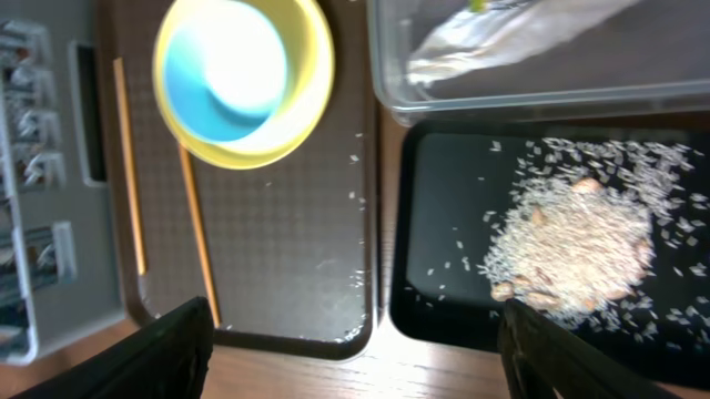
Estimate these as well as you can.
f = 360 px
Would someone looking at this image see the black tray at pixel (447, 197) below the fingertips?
No.
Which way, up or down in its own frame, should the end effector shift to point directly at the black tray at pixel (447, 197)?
Go down.
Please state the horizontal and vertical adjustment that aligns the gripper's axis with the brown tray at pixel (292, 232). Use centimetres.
Go 6.2 centimetres left and 11.2 centimetres down.
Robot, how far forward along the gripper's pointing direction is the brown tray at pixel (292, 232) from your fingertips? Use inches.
The brown tray at pixel (292, 232): 9.7 inches.
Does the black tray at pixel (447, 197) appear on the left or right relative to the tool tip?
From what I can see, right.
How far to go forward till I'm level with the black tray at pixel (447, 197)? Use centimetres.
Roughly 22.3 centimetres.
